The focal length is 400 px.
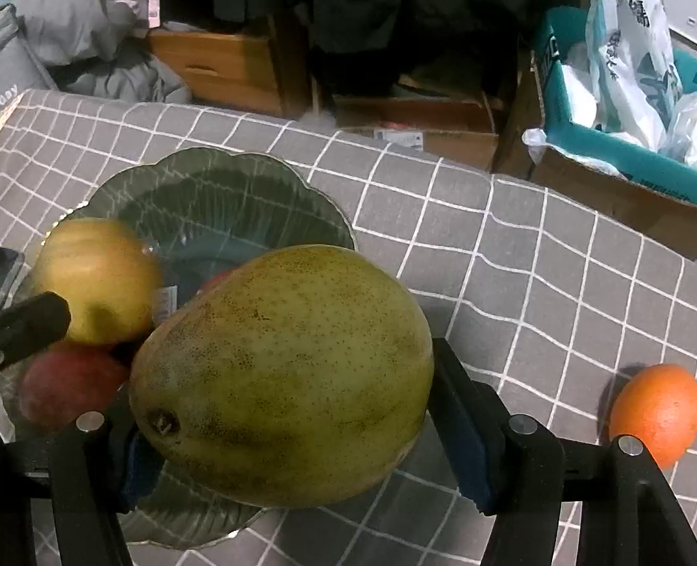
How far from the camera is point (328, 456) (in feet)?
0.245

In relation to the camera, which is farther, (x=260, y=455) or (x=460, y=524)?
(x=460, y=524)

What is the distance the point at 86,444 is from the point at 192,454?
0.022 metres

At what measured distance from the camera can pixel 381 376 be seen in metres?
0.080

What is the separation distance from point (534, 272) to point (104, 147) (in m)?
0.373

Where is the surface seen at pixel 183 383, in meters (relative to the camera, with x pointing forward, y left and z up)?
(0.071, 0.031, -0.020)

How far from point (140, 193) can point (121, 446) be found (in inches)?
9.55

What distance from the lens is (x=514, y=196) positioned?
9.71 inches

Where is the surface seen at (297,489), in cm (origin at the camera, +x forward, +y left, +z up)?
(7.5, 0.9, -4.3)

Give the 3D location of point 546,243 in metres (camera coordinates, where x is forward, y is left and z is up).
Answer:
(0.232, -0.126, 0.022)

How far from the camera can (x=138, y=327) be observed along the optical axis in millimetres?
189

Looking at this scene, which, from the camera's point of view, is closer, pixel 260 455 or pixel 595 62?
pixel 260 455

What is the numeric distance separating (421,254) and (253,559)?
0.201 m

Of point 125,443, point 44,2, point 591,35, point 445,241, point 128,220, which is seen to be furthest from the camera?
point 44,2

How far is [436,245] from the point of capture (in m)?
0.242

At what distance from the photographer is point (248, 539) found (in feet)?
0.588

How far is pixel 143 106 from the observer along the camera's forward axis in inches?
12.36

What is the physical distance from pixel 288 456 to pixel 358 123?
66.7 centimetres

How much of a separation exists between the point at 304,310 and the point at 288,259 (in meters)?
0.014

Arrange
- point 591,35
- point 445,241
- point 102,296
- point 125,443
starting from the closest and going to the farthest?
point 125,443
point 102,296
point 445,241
point 591,35

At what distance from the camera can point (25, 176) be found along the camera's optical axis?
0.312 m

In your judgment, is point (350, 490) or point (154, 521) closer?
point (350, 490)

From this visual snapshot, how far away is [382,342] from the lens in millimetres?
81
